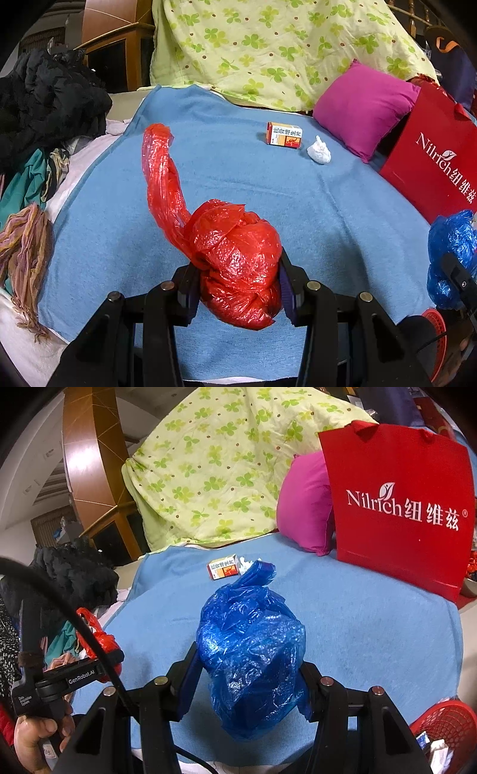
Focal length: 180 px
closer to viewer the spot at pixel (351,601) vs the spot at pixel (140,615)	The spot at pixel (351,601)
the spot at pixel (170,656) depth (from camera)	12.8 inches
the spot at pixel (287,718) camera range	7.1 inches
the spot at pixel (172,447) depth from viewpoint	31.9 inches
